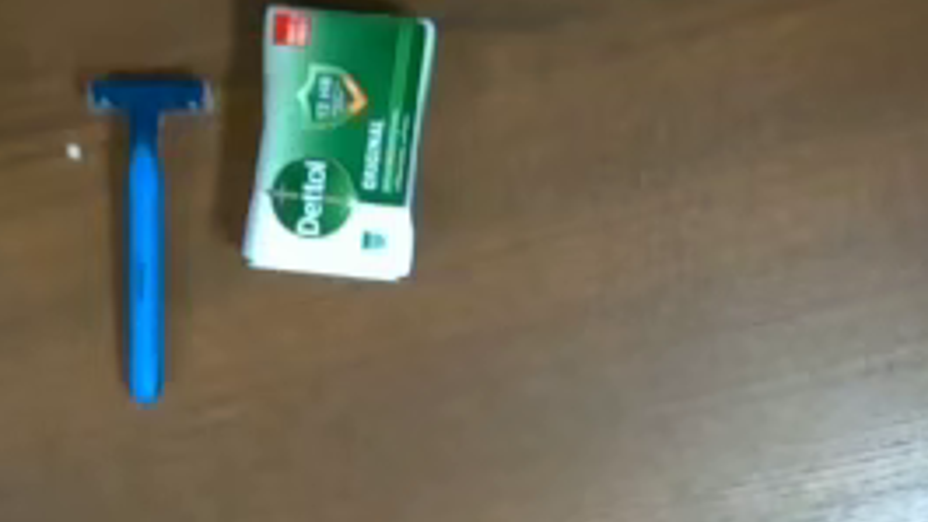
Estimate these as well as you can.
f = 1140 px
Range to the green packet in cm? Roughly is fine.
38
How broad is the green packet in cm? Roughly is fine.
5
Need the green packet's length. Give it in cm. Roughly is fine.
8
